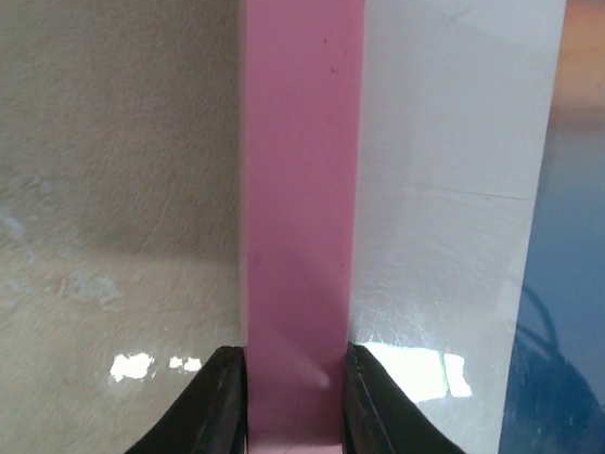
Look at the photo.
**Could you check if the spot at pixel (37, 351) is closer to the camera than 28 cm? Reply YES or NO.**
YES

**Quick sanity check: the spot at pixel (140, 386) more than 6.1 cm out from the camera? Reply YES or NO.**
YES

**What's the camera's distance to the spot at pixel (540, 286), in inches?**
5.5 in

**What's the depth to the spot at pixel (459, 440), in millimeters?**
147 mm

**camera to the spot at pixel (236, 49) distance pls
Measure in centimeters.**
11.1 cm

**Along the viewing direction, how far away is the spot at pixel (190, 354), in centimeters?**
12.9 cm

